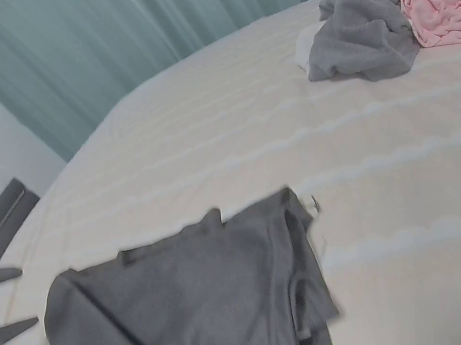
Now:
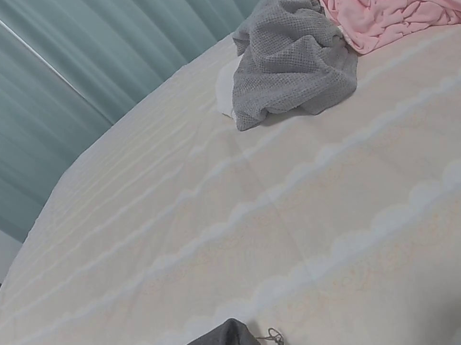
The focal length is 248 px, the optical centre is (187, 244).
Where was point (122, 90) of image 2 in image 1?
[192, 28]
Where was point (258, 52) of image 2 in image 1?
[338, 22]
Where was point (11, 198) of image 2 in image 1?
[63, 115]
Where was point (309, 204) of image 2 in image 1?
[352, 135]
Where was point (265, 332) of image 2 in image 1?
[309, 200]
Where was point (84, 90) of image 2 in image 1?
[156, 21]
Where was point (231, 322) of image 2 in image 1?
[286, 189]
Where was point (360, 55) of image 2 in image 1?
[422, 47]
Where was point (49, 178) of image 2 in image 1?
[104, 102]
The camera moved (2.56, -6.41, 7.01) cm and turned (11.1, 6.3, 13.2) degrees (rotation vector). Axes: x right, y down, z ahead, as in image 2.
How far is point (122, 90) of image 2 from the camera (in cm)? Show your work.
Match in image 1: (192, 28)
Lens distortion: too large to triangulate
Depth ≈ 128.3 cm
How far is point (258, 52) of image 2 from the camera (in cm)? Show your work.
Match in image 1: (338, 22)
Lens distortion: too large to triangulate
Depth ≈ 21.4 cm
